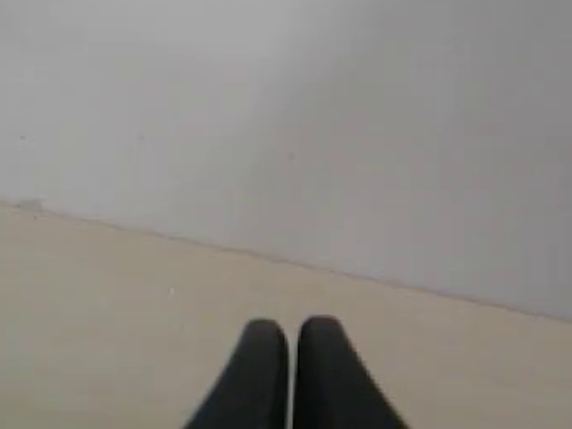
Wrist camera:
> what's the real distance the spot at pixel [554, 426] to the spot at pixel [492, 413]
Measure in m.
0.045 m
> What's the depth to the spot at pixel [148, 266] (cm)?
70.1 cm
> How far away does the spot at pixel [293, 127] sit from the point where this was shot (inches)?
27.1 in
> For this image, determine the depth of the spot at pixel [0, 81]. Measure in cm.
69.9 cm
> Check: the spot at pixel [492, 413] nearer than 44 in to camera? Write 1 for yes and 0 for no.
1
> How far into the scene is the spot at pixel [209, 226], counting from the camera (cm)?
74.1 cm
